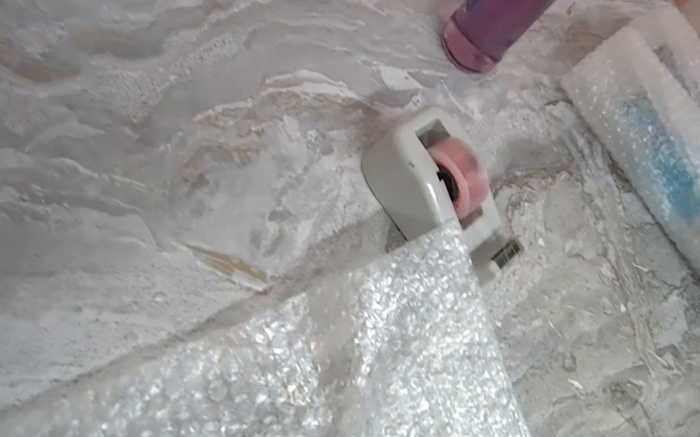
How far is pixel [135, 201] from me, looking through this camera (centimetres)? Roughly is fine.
Roughly 29 cm

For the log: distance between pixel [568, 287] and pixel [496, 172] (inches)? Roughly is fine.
Roughly 4 in

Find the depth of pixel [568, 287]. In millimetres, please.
Roughly 365 mm

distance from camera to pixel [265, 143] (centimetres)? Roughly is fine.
Roughly 33 cm

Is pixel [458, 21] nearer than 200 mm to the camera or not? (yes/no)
No

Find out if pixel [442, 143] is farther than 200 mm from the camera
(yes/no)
Yes

